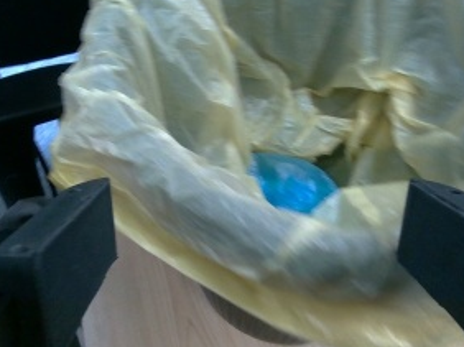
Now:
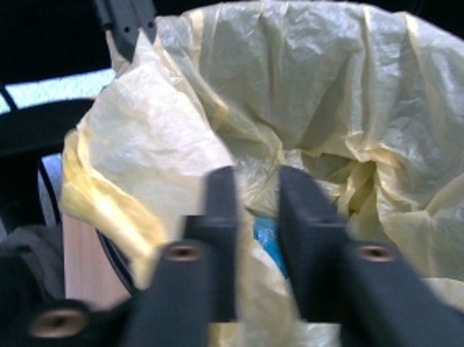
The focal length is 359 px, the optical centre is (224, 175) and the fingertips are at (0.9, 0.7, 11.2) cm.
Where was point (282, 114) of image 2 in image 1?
[289, 47]
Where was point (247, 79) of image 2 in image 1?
[253, 8]
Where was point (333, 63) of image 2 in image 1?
out of view
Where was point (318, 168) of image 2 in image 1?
[326, 106]
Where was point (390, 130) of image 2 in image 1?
[406, 54]
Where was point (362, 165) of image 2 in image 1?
[374, 96]
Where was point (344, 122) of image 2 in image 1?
[356, 50]
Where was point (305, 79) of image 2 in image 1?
[312, 5]
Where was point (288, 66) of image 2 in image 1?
out of view
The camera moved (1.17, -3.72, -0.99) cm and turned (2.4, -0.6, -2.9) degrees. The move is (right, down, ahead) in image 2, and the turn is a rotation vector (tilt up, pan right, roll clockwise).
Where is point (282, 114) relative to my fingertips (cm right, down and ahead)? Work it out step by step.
Match in image 1: (289, 47)
Lens distortion: small
Without the rotation = (289, 47) rotated by (-2.4, 0.6, 2.9) degrees = (298, 67)
Disparity in y = 67 - 114 = -47 px
Pixels from centre = 67 - 175 = -108 px
Depth = (focal length × move down - pixels from centre × move ahead) / disparity = (359 × (-3.72) - (-108) × (-0.99)) / (-47) = (-1335.48 - 106.92) / (-47) = -1442.4 / (-47) = 30.7 cm
Right of the camera = (x - centre x) × depth / focal length = (282 - 224) × 30.7 / 359 = 5.0 cm
Down from the camera = (y - centre y) × depth / focal length = (114 - 175) × 30.7 / 359 = -5.2 cm
From the fingertips = (right, down, depth) - fingertips = (5.0, -5.2, 30.7) - (0.9, 0.7, 11.2) = (4.1, -5.9, 19.5) cm
Between the fingers? no
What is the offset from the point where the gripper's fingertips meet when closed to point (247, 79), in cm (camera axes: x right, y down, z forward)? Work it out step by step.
Match in image 1: (253, 8)
Lens distortion: small
Without the rotation = (253, 8) rotated by (-2.4, 0.6, 2.9) degrees = (264, 28)
Disparity in y = 28 - 79 = -51 px
Pixels from centre = 28 - 175 = -147 px
Depth = (focal length × move down - pixels from centre × move ahead) / disparity = (359 × (-3.72) - (-147) × (-0.99)) / (-51) = (-1335.48 - 145.53) / (-51) = -1481.01 / (-51) = 29.0 cm
Right of the camera = (x - centre x) × depth / focal length = (247 - 224) × 29.0 / 359 = 1.9 cm
Down from the camera = (y - centre y) × depth / focal length = (79 - 175) × 29.0 / 359 = -7.8 cm
From the fingertips = (right, down, depth) - fingertips = (1.9, -7.8, 29.0) - (0.9, 0.7, 11.2) = (1.0, -8.5, 17.8) cm
Between the fingers? no
